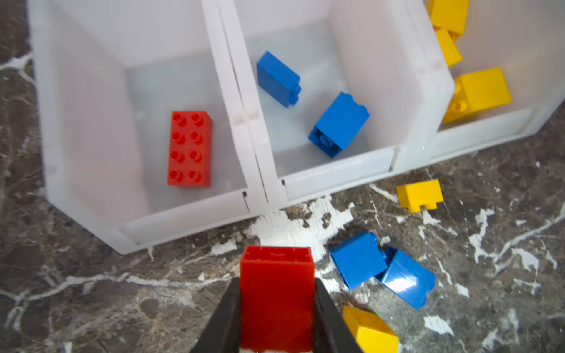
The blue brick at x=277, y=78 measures 3.0 centimeters across.
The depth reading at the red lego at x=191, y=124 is 18.0 centimeters.
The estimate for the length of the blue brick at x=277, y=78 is 4.3 centimeters.
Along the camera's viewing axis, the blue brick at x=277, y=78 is 17.1 centimeters out.
